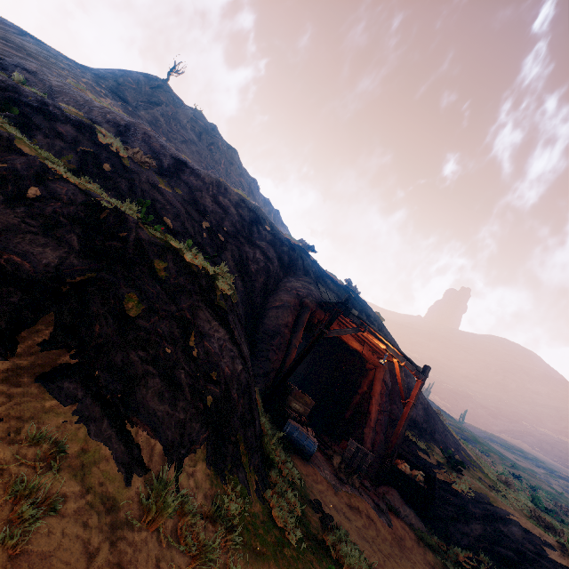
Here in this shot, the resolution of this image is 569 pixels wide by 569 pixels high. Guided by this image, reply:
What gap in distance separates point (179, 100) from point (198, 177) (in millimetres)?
28200

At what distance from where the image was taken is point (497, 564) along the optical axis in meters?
7.87

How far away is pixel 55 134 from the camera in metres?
8.38

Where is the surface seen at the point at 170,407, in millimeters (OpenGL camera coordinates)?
(-1396, -1505, -3477)

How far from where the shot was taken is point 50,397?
2693 mm

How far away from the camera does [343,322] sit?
12.4 m

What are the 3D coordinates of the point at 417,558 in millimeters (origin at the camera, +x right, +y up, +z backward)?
(3270, -6748, -7000)

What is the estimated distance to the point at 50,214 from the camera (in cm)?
488

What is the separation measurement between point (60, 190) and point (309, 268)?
11.4m

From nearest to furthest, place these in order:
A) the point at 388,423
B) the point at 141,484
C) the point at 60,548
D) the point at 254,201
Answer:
1. the point at 60,548
2. the point at 141,484
3. the point at 388,423
4. the point at 254,201

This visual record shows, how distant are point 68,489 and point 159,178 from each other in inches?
470

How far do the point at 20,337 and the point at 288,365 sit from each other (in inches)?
327

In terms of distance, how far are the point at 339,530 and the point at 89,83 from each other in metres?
32.3

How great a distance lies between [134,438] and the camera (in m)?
2.92

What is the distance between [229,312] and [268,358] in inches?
162

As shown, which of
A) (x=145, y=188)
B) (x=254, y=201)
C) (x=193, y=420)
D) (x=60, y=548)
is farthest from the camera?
(x=254, y=201)

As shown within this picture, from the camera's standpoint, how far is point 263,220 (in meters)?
15.6

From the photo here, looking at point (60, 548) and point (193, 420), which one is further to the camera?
point (193, 420)

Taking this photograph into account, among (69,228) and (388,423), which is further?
(388,423)

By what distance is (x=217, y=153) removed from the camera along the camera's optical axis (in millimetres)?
36000

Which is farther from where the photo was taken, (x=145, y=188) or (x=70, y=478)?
(x=145, y=188)

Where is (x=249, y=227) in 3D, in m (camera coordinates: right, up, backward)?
(-1.72, 2.81, -13.92)

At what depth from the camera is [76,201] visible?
18.0ft
